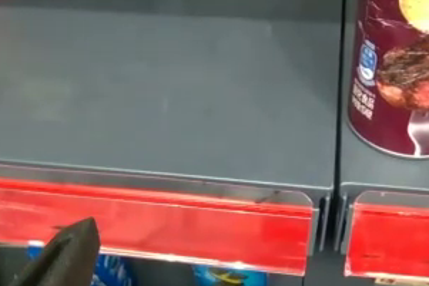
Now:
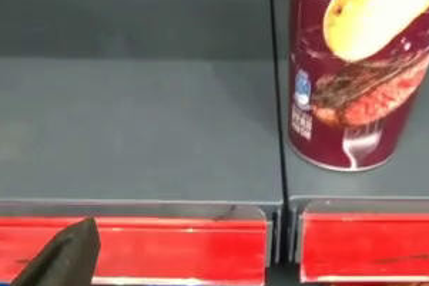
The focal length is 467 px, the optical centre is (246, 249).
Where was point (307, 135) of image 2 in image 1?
[368, 114]
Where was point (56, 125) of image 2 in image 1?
[102, 86]
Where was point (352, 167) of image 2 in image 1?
[416, 154]
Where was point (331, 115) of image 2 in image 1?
[397, 95]
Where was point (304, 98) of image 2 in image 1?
[368, 73]
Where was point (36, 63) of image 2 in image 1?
[88, 16]
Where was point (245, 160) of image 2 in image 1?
[297, 136]
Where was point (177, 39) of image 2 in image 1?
out of view
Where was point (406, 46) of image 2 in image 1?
out of view
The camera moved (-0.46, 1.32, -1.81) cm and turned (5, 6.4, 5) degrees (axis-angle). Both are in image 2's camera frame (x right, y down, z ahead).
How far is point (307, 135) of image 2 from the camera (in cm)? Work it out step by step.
Match in image 1: (368, 114)
Lens distortion: small
With the camera's turn undone = (368, 114) rotated by (-5, -6.4, -5) degrees = (302, 152)
Shift in y = 152 - 135 = 17 px
Pixels from centre = 152 - 249 = -97 px
Depth = (focal length * move down - pixels from centre * move ahead) / shift = (467 * 1.32 - (-97) * (-1.81)) / 17 = (616.44 - 175.57) / 17 = 440.87 / 17 = 25.9 cm
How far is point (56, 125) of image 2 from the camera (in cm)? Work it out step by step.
Match in image 1: (102, 86)
Lens distortion: small
With the camera's turn undone = (102, 86) rotated by (-5, -6.4, -5) degrees = (35, 140)
Shift in x = 35 - 56 = -21 px
Pixels from centre = 35 - 246 = -211 px
Depth = (focal length * move right - pixels from centre * move ahead) / shift = (467 * (-0.46) - (-211) * (-1.81)) / (-21) = (-214.82 - 381.91) / (-21) = -596.73 / (-21) = 28.4 cm
